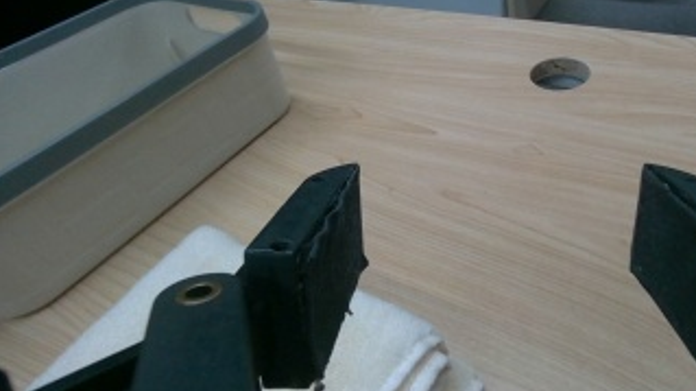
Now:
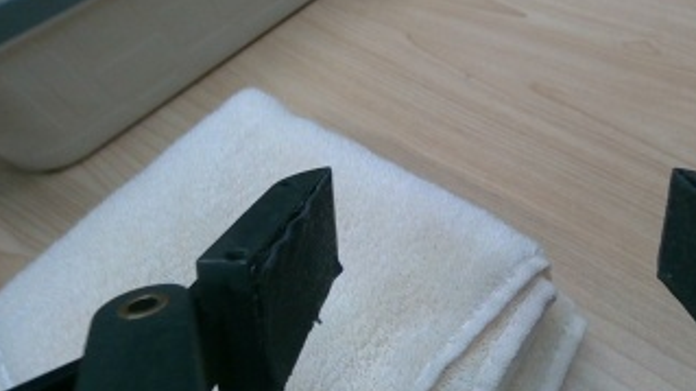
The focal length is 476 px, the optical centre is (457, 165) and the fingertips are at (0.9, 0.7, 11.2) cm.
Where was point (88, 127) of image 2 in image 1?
[58, 272]
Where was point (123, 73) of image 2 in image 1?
[91, 220]
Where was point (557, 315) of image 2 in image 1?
[457, 381]
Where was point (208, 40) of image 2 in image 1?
[167, 182]
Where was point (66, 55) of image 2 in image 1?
[42, 213]
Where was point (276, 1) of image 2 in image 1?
[225, 141]
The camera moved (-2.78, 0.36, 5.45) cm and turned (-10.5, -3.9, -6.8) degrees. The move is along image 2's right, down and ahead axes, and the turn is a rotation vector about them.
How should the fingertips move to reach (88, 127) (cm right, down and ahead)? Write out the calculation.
Match in image 1: (58, 272)
Lens distortion: small
Corrected for the turn = (58, 272) rotated by (10.5, 3.9, 6.8) degrees = (111, 137)
Disparity in x = 111 − 88 = 23 px
Pixels from centre = 111 − 457 = -346 px
Depth = (focal length × move right − pixels from centre × move ahead) ÷ disparity = (476 × (-2.78) − (-346) × 5.45) ÷ 23 = (-1323.28 − (-1885.7)) ÷ 23 = 562.42 ÷ 23 = 24.5 cm
Right of the camera ≈ -19.3 cm
Down from the camera ≈ -2.0 cm
Offset = (right, down, depth) − fingertips = (-19.3, -2.0, 24.5) − (0.9, 0.7, 11.2) = (-20.2, -2.7, 13.3) cm
Between the fingers? no
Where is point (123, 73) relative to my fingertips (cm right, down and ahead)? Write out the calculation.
Match in image 1: (91, 220)
Lens distortion: small, but there's too little parallax to triangulate reliably
Depth by eye ≈ 25.3 cm
Right of the camera ≈ -18.0 cm
Down from the camera ≈ -5.0 cm
Offset = (right, down, depth) − fingertips = (-18.0, -5.0, 25.3) − (0.9, 0.7, 11.2) = (-18.9, -5.7, 14.1) cm
Between the fingers? no
